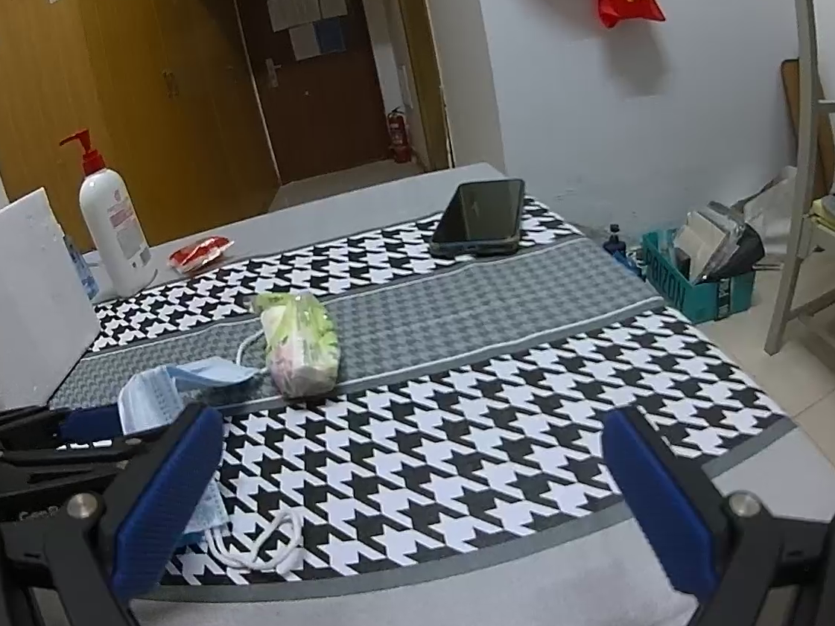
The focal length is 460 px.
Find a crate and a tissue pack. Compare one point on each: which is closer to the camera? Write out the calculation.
Crate: pixel (702, 269), depth ≈ 128.5 cm
Tissue pack: pixel (299, 343), depth ≈ 25.8 cm
Comparison: 25.8 < 128.5
Closer: tissue pack
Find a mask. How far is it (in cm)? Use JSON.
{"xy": [165, 395], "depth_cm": 19.8}
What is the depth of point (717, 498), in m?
0.07
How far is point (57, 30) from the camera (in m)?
1.04
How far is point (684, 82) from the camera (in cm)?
130.6
